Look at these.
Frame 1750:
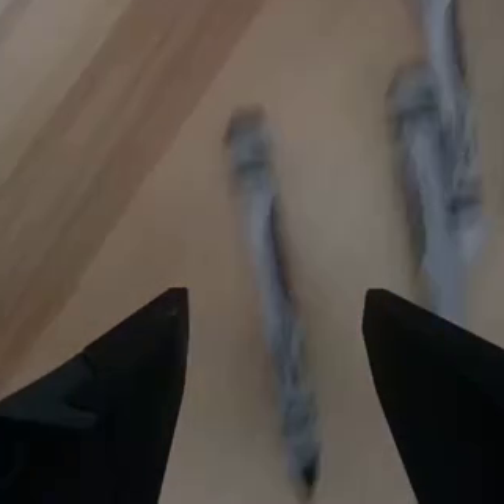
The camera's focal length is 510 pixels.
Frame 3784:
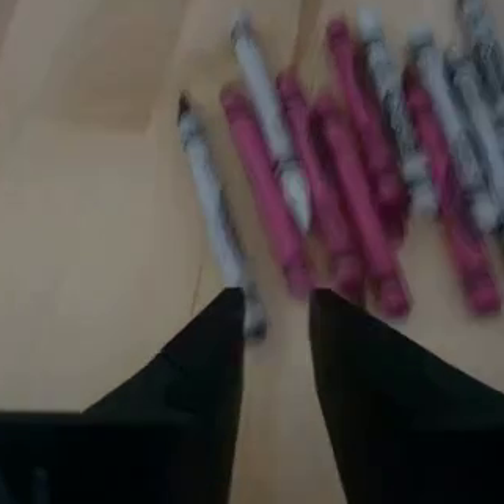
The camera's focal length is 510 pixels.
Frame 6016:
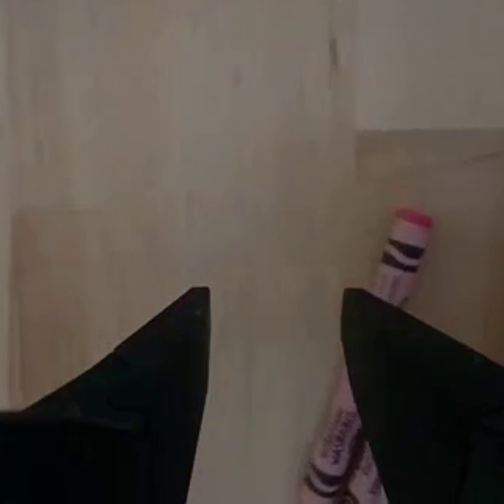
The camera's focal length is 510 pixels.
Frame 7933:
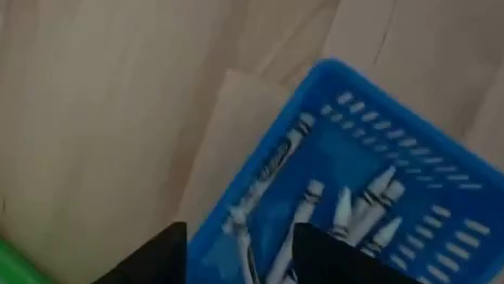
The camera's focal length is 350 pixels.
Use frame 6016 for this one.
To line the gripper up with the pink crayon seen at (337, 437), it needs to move 1.5 centimeters to the right.
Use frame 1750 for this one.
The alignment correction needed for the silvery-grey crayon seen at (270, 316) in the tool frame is 0.1 centimeters to the left and 0.8 centimeters down.
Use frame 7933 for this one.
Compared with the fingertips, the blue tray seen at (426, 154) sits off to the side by 8.6 centimeters to the right.
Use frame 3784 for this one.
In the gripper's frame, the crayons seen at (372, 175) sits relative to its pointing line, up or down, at 1.4 centimeters up.
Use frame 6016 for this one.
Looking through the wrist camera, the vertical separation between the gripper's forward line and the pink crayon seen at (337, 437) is 3.7 centimeters down.
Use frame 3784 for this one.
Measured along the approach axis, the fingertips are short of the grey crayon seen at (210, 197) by 6.4 centimeters.
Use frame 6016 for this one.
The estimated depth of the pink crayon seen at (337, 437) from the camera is 12.6 centimeters.
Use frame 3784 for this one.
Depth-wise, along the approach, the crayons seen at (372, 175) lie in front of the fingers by 6.5 centimeters.
